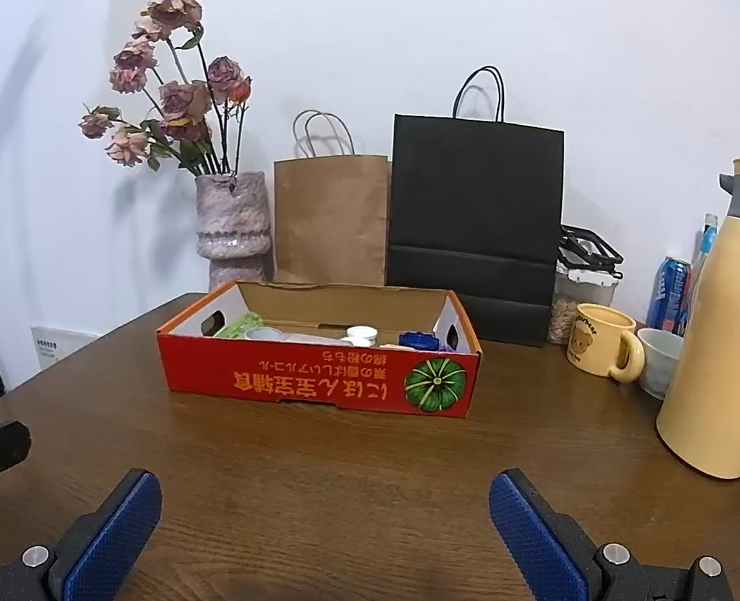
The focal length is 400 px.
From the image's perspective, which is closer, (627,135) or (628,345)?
(628,345)

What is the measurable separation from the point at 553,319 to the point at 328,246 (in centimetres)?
37.1

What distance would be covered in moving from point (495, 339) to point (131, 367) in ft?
1.664

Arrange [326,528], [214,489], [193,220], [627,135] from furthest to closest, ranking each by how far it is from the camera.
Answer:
[193,220] → [627,135] → [214,489] → [326,528]

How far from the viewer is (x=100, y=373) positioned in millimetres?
409

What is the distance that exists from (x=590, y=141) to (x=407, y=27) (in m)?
0.357

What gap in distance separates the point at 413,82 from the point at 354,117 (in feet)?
0.392

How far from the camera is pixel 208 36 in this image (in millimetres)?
622

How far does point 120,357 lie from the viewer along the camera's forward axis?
45.7cm

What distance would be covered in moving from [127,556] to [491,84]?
2.337ft

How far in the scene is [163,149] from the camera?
0.566 meters

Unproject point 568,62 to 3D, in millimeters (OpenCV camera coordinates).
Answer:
(345, -414, 525)

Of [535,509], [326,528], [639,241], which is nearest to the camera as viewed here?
[535,509]

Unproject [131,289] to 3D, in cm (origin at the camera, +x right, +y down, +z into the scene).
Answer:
(-56.7, -4.2, 82.7)

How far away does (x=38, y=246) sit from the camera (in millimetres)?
861

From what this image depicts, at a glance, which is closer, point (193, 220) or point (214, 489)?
point (214, 489)

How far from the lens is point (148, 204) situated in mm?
756

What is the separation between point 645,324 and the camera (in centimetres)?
61.2

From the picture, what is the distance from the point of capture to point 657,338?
0.462 m

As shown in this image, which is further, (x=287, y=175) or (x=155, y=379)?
(x=287, y=175)

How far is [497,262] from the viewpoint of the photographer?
21.51 inches

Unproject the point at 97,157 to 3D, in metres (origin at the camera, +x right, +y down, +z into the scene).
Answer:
(-0.638, -0.375, 0.747)

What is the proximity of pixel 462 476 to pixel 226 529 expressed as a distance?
18.3cm
